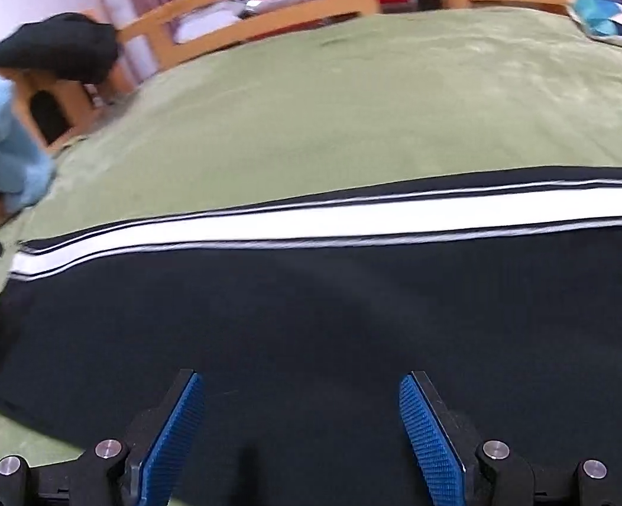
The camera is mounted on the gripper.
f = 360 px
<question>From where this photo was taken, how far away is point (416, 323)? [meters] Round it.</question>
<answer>0.19 meters from the camera.</answer>
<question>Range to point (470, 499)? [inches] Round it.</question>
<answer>Looks like 2 inches.</answer>
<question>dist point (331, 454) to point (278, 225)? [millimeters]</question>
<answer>It comes to 169 millimeters.</answer>
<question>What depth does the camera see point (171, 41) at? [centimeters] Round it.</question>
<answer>Approximately 98 centimeters.</answer>
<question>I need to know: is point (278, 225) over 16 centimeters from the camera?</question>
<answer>Yes.</answer>
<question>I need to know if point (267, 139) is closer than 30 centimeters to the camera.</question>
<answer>No.</answer>
